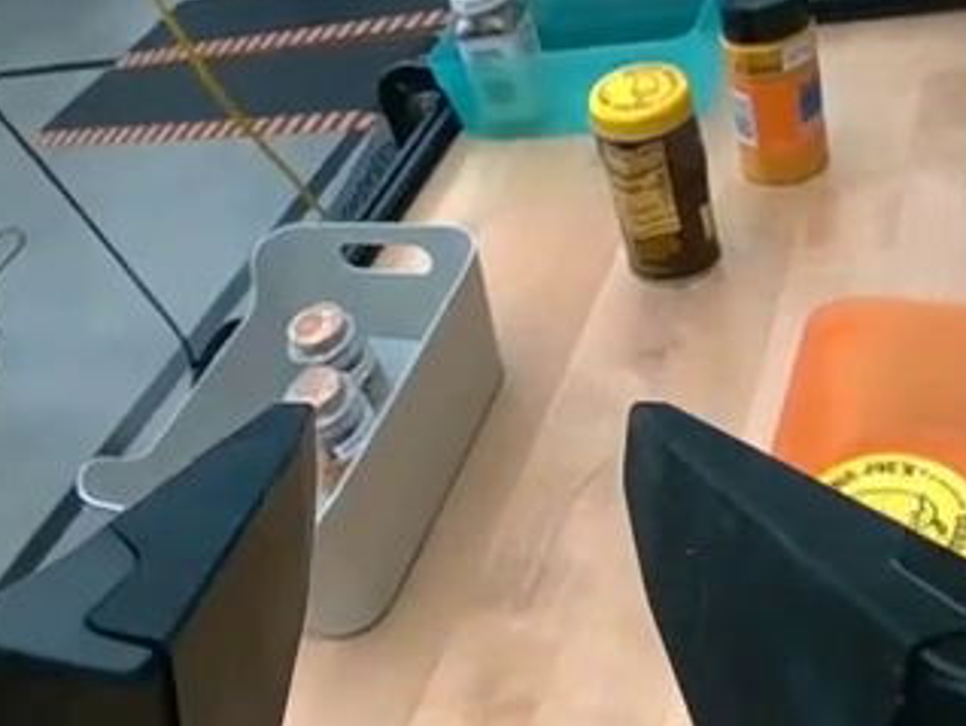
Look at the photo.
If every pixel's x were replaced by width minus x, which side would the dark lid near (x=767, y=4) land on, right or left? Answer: Left
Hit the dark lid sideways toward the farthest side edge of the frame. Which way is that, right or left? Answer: Left
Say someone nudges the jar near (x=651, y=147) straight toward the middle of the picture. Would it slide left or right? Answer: Left
